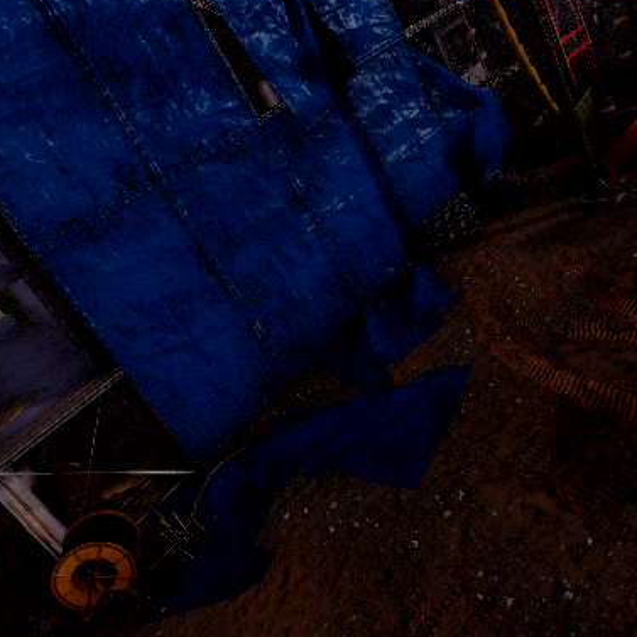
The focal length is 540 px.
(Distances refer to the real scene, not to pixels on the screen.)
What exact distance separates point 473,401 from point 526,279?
528cm

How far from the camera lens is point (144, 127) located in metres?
15.5

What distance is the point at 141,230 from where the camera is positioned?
15.8m

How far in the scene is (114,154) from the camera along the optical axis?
15162 millimetres

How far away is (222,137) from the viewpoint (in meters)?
16.8

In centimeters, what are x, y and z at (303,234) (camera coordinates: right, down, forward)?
(-51, -306, 1884)

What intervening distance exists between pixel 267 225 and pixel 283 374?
16.7 feet

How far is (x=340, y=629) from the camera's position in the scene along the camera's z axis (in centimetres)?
1075

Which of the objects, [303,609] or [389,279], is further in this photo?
[389,279]

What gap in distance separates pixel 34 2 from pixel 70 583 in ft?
47.5

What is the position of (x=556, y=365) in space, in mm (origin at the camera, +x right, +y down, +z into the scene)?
(5813, 1079, 13207)

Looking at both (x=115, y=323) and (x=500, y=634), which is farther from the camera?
(x=115, y=323)

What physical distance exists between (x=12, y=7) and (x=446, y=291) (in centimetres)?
1523

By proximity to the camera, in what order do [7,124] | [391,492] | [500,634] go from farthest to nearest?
[7,124]
[391,492]
[500,634]

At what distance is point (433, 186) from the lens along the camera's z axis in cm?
2212

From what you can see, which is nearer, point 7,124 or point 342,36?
point 7,124

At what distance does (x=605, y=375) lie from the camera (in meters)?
12.2

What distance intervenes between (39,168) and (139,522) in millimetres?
10418

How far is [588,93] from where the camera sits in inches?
949

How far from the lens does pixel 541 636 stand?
891 centimetres

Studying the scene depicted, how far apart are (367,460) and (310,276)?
24.4ft

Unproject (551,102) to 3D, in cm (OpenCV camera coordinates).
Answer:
(1101, -1022, 2389)

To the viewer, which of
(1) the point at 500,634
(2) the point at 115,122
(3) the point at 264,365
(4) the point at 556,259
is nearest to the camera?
(1) the point at 500,634
